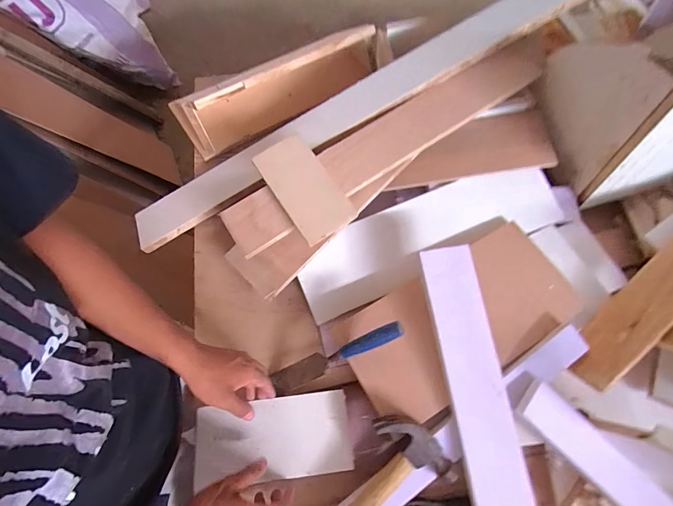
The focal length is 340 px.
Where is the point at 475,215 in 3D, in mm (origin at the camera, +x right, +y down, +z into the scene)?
(266, -71, 642)

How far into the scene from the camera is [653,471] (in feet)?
1.58

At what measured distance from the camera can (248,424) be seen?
0.53 m

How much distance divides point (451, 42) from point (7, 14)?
1.54 m

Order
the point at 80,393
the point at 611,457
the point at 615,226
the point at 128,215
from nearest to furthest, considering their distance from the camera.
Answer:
the point at 80,393, the point at 611,457, the point at 615,226, the point at 128,215

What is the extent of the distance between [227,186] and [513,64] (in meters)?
0.60

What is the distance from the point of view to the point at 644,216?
0.63m

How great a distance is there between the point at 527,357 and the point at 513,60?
54.8cm

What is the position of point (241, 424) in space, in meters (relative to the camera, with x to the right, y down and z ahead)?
(-0.150, 0.270, 0.530)

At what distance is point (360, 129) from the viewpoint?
619 mm

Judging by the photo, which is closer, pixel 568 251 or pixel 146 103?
pixel 568 251

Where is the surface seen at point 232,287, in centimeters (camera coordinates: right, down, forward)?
(-19.5, 6.4, 62.8)

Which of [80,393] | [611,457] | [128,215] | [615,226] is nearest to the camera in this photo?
[80,393]

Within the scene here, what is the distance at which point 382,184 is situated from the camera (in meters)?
0.62

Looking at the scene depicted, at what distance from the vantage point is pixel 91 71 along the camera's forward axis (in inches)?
56.25

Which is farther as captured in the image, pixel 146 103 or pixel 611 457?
pixel 146 103

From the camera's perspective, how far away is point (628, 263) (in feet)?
2.18

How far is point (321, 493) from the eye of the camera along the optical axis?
506mm

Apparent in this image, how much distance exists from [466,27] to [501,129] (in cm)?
20.2

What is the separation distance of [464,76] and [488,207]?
256mm

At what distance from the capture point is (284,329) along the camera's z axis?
61.1cm

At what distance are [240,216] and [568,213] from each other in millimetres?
625
